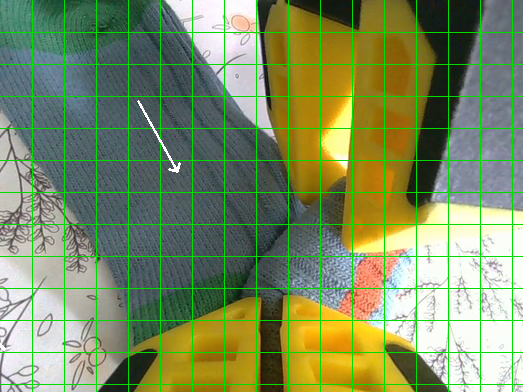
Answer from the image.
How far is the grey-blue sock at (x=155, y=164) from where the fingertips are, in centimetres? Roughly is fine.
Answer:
It measures 7 cm.
